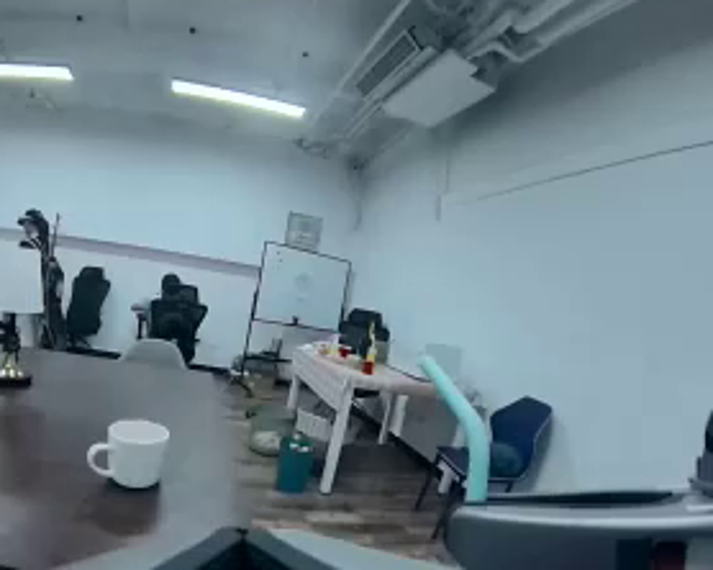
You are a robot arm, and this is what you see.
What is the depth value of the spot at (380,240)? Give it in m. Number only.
4.38

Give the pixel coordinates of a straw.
(478,453)

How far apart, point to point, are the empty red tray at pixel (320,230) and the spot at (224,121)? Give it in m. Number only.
not visible

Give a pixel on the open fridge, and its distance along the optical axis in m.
not in frame

